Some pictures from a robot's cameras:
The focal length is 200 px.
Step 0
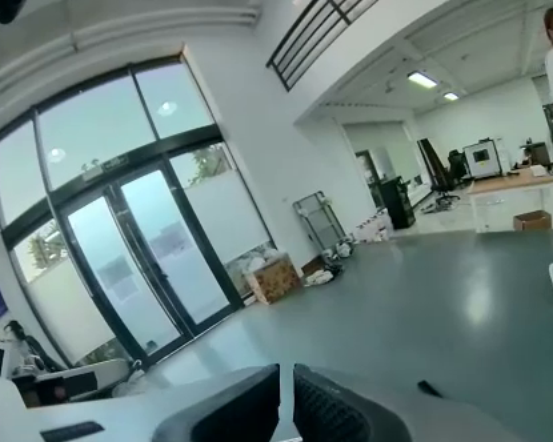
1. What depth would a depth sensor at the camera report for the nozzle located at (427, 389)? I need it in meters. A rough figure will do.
0.6 m
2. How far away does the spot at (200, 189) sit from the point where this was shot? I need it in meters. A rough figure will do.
2.9 m
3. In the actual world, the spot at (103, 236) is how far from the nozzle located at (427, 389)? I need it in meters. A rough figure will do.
3.4 m
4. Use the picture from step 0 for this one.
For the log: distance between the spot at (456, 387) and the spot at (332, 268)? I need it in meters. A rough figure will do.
2.0 m
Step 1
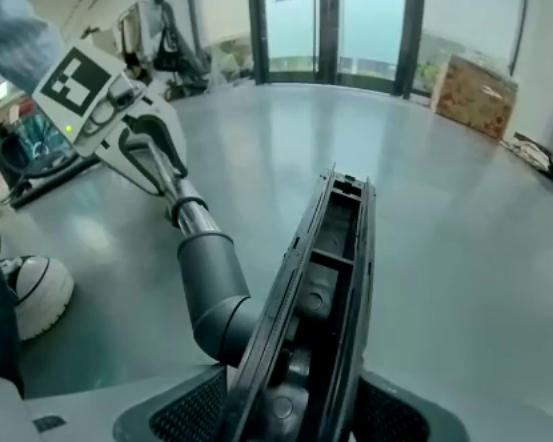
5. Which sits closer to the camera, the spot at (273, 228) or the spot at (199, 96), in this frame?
The spot at (273, 228)
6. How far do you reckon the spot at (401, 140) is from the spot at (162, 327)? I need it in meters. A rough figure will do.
0.7 m
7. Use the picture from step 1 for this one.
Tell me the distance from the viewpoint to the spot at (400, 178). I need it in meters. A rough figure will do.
0.4 m
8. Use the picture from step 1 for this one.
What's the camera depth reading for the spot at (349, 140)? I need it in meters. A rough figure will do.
0.5 m
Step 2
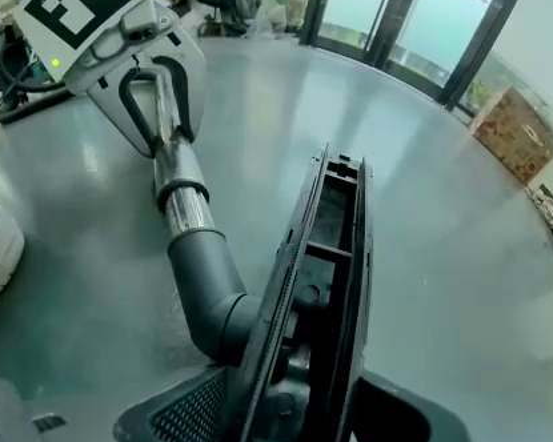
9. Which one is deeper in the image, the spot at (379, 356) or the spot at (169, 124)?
The spot at (169, 124)
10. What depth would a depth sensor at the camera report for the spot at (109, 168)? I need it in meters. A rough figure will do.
0.2 m
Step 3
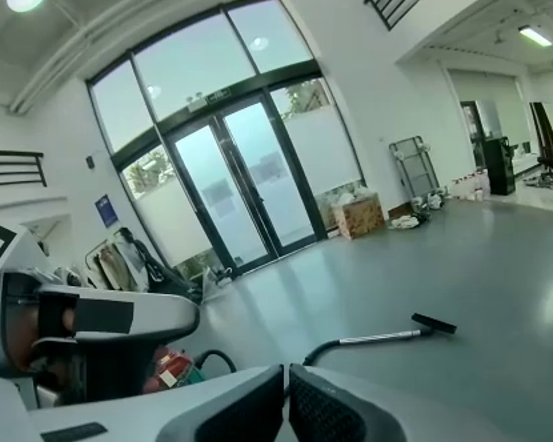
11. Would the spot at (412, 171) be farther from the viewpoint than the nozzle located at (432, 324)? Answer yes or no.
Yes
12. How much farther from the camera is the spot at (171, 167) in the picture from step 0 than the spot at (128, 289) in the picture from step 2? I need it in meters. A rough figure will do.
2.6 m
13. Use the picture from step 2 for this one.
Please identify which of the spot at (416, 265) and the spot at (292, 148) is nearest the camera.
The spot at (416, 265)
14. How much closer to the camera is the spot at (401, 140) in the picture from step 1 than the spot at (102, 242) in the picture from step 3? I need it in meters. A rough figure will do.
1.9 m
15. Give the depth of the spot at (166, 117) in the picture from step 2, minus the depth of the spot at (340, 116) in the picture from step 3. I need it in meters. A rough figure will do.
-2.8 m
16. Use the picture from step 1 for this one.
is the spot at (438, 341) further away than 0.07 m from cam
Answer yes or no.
Yes
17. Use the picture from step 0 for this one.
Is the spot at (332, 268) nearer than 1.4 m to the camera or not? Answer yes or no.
No
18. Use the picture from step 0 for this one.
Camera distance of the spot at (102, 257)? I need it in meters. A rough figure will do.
2.1 m
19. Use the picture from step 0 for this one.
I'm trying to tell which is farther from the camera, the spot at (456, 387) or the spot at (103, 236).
The spot at (103, 236)
